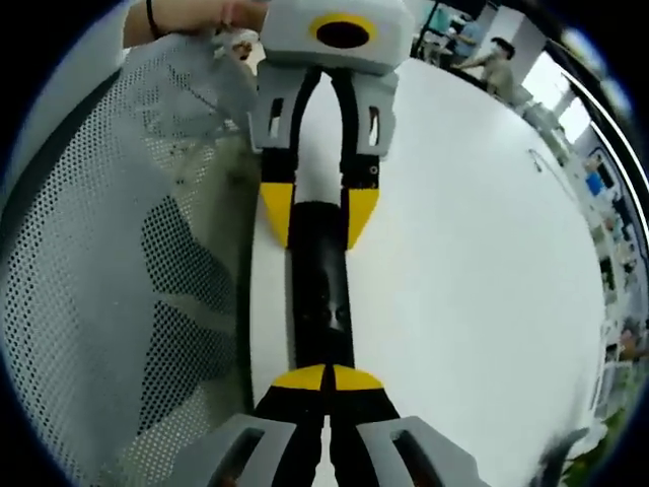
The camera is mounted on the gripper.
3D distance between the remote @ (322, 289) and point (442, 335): 110 mm
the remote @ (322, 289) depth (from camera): 136 mm
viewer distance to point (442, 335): 153 mm
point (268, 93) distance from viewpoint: 98 mm
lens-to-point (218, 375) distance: 135 mm
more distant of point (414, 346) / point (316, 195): point (316, 195)
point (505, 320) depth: 164 mm
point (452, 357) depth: 147 mm
